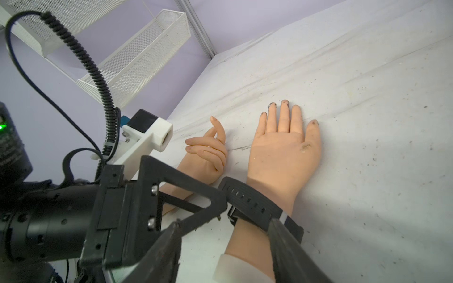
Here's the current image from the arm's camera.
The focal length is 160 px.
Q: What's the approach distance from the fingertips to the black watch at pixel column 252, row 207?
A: 42 millimeters
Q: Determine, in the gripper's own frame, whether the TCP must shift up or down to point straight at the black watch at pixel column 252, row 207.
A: down
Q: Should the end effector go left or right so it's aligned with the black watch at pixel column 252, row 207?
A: right
